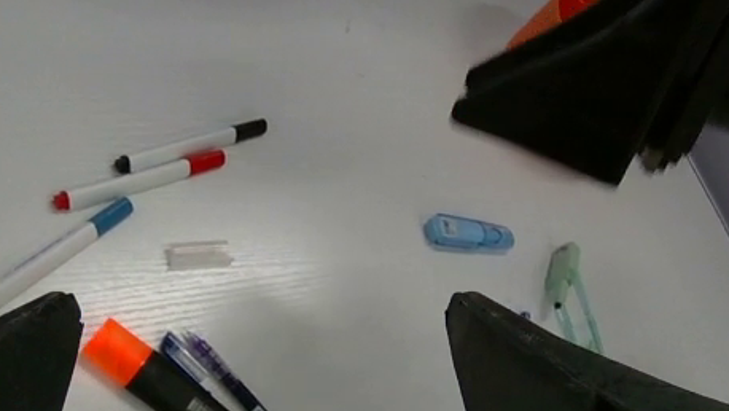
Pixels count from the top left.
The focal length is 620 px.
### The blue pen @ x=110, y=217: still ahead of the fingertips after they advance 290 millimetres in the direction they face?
no

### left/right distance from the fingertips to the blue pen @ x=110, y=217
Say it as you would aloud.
one hundred two millimetres left

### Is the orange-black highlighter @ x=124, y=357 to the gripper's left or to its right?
left

